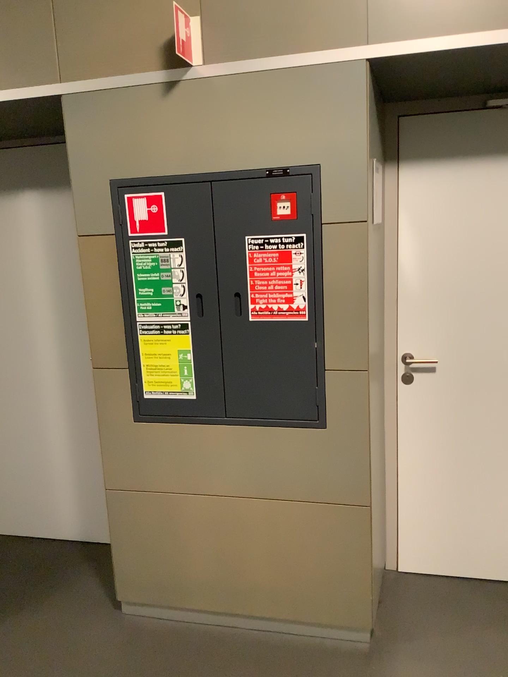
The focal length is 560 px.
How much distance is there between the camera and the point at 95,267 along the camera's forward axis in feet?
6.69

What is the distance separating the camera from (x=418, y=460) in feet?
8.09

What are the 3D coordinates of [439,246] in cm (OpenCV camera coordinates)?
(75, -34, 227)

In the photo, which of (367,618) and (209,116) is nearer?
(209,116)

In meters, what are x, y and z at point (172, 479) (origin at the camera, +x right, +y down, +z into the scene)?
(-0.32, 0.58, 2.20)

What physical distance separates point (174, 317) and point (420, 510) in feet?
4.64

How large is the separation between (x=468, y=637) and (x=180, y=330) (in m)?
1.60

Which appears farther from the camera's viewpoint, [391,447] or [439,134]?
[391,447]

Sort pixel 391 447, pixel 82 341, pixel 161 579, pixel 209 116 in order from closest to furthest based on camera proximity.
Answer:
pixel 209 116, pixel 161 579, pixel 391 447, pixel 82 341

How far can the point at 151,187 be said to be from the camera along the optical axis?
1.98m

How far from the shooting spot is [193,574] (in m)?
2.27

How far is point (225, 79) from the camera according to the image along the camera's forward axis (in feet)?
6.06

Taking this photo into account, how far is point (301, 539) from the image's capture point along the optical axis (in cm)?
212

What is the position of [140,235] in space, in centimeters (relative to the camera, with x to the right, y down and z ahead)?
(-40, -34, 202)

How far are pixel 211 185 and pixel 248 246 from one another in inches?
9.6

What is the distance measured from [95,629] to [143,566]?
31cm

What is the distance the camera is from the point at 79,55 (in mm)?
1947

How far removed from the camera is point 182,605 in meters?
2.31

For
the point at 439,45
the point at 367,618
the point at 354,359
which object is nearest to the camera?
the point at 439,45

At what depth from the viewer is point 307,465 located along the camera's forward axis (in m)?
2.06

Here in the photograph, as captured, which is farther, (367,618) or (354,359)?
(367,618)

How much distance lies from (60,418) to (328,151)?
1.88m

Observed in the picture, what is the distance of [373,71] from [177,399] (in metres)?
1.34
